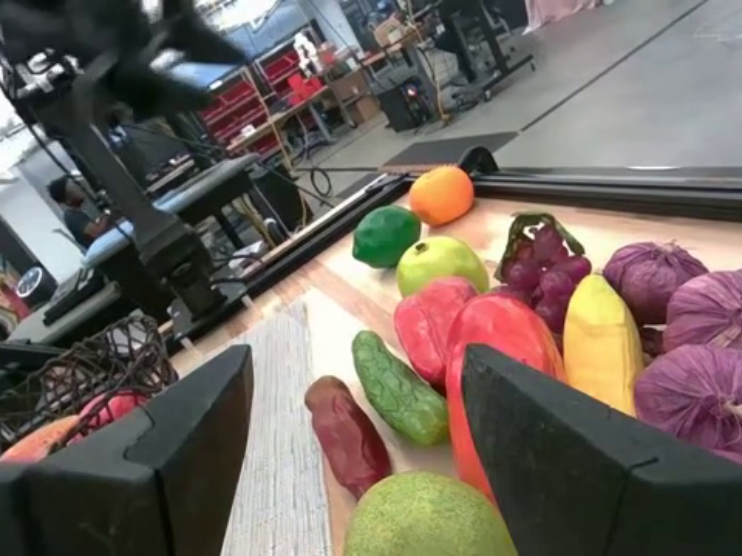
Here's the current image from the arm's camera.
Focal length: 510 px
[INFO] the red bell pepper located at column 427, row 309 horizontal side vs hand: Right
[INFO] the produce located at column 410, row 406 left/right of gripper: Right
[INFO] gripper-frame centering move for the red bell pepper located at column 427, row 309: 7.1 cm right / 8.8 cm down
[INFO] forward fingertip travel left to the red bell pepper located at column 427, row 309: 23.1 cm
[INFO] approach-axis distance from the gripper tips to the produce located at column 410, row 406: 17.1 cm
